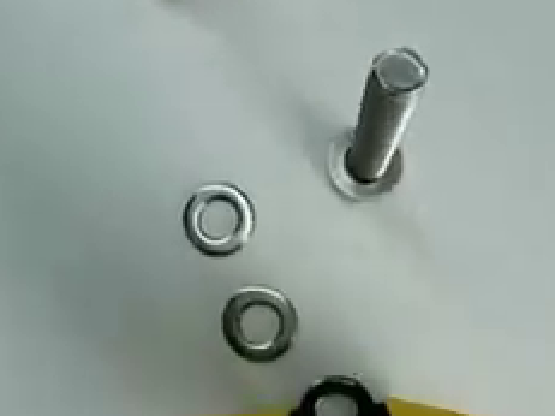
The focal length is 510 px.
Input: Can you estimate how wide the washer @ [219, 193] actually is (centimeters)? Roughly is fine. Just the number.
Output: 2
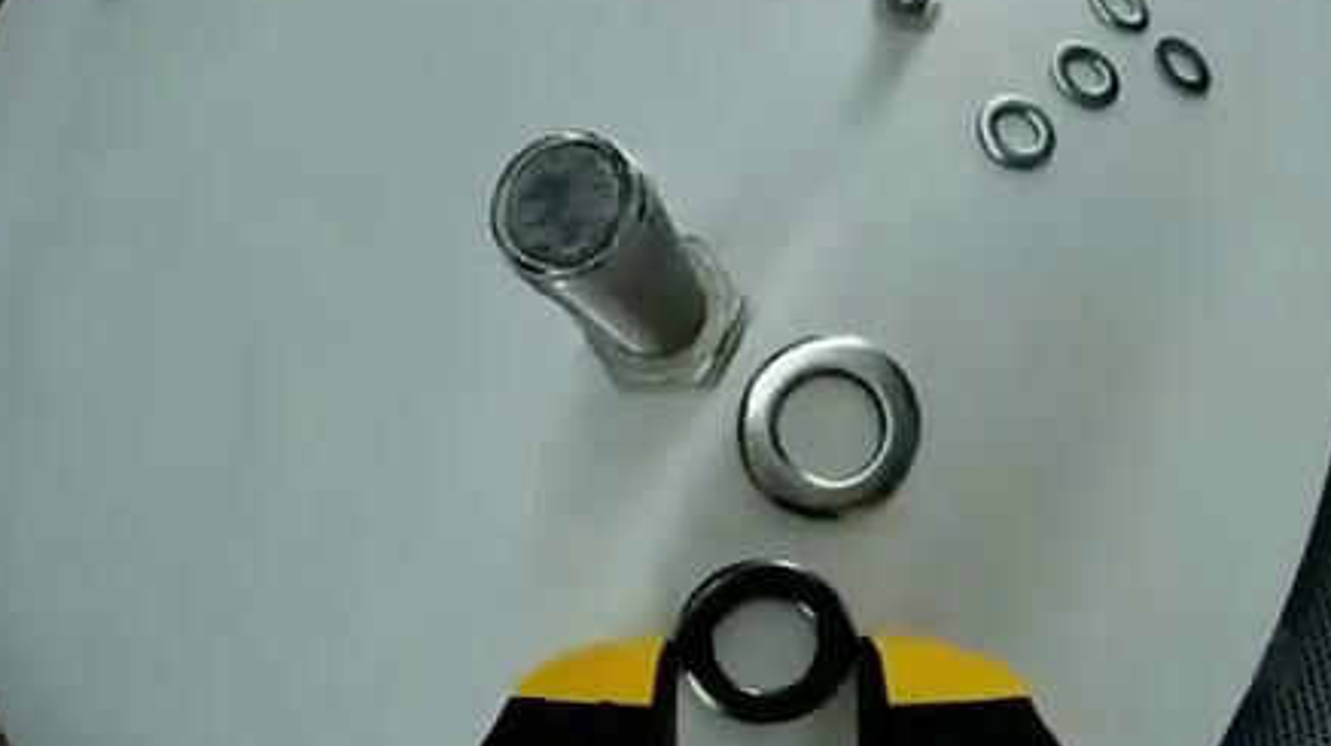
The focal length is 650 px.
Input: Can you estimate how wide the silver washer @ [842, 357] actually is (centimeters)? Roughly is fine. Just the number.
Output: 4
